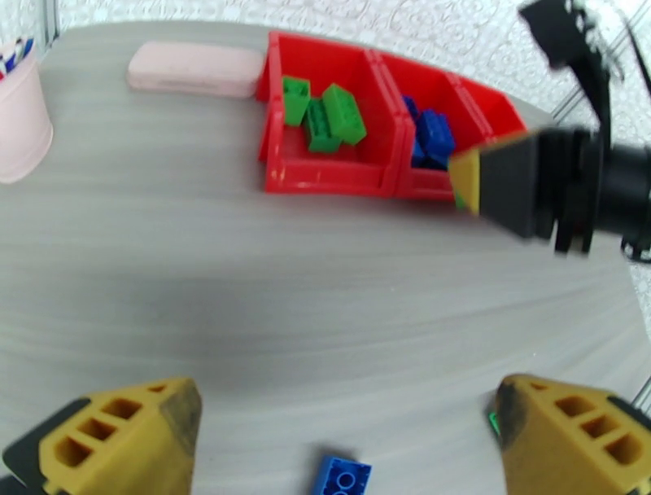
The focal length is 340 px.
Prompt: Suppose a cable pulls the blue lego near (342, 476) and the long green brick near (321, 142) toward the lens at the same speed. Does the blue lego near (342, 476) arrive first?
Response: Yes

Prompt: A laser rangefinder at the camera fires one pulse that strikes both the blue brick near (432, 129) and the blue lego near (342, 476). Does the reflection off the blue brick near (432, 129) come back later?
Response: Yes

Prompt: A cursor meant for the long green brick near (321, 142) was placed on the blue brick near (432, 129) by mistake. Which direction, as seen in this photo, corrects it: right or left?
Response: Left

Prompt: To move the view from the long green brick near (321, 142) over to the blue brick near (432, 129), should the frame pan right or left?
Response: Right

